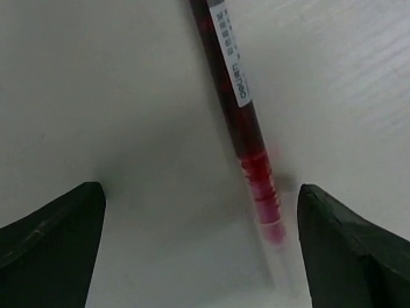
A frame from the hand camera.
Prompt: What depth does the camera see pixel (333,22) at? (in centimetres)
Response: 12.9

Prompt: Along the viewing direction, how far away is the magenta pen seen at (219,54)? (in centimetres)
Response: 12.5

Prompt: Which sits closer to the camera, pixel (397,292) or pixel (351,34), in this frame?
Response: pixel (397,292)

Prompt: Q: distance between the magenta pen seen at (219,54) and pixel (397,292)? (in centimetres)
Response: 7.9

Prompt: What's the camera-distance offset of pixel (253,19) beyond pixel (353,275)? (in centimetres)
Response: 3.8

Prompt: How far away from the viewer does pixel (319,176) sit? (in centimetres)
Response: 15.3

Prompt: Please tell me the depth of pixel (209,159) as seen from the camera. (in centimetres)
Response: 14.7

